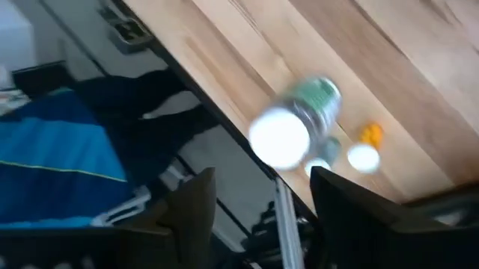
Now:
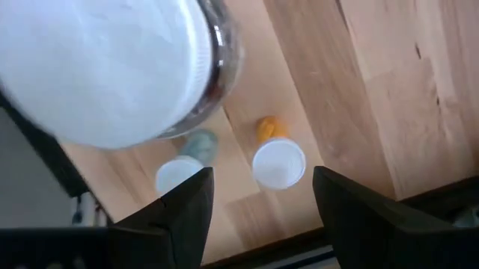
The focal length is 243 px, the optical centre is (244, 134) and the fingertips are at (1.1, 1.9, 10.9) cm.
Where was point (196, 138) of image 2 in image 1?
[325, 143]
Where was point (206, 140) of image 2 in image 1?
[331, 143]
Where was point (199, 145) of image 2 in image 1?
[327, 147]
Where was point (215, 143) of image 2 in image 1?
[338, 144]
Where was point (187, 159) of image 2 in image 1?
[318, 159]
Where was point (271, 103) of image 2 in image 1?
[367, 116]
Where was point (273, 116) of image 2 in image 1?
[370, 124]
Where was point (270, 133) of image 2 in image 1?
[368, 135]
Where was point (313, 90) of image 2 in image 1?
[393, 100]
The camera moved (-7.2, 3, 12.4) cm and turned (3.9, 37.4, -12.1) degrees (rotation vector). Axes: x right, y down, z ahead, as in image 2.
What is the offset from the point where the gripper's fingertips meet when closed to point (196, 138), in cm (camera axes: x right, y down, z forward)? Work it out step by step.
Match in image 1: (325, 143)
Lens distortion: small
Corrected for the turn = (325, 143) rotated by (-3.9, -37.4, 12.1) degrees = (156, 160)
Shift in x = 156 − 196 = -40 px
Pixels from centre = 156 − 244 = -88 px
Depth = (focal length × move right − pixels from centre × move ahead) ÷ shift = (243 × (-7.2) − (-88) × 12.4) ÷ (-40) = (-1749.6 − (-1091.2)) ÷ (-40) = -658.4 ÷ (-40) = 16.5 cm
Right of the camera = (x − centre x) × depth ÷ focal length = (196 − 244) × 16.5 ÷ 243 = -3.3 cm
Down from the camera = (y − centre y) × depth ÷ focal length = (138 − 134) × 16.5 ÷ 243 = 0.3 cm
Offset = (right, down, depth) − fingertips = (-3.3, 0.3, 16.5) − (1.1, 1.9, 10.9) = (-4.4, -1.6, 5.6) cm
Between the fingers? no
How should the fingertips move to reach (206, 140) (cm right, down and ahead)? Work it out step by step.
Match in image 1: (331, 143)
Lens distortion: small
Corrected for the turn = (331, 143) rotated by (-3.9, -37.4, 12.1) degrees = (162, 161)
Shift in x = 162 − 206 = -44 px
Pixels from centre = 162 − 244 = -82 px
Depth = (focal length × move right − pixels from centre × move ahead) ÷ shift = (243 × (-7.2) − (-82) × 12.4) ÷ (-44) = (-1749.6 − (-1016.8)) ÷ (-44) = -732.8 ÷ (-44) = 16.7 cm
Right of the camera = (x − centre x) × depth ÷ focal length = (206 − 244) × 16.7 ÷ 243 = -2.6 cm
Down from the camera = (y − centre y) × depth ÷ focal length = (140 − 134) × 16.7 ÷ 243 = 0.4 cm
Offset = (right, down, depth) − fingertips = (-2.6, 0.4, 16.7) − (1.1, 1.9, 10.9) = (-3.7, -1.5, 5.8) cm
Between the fingers? no
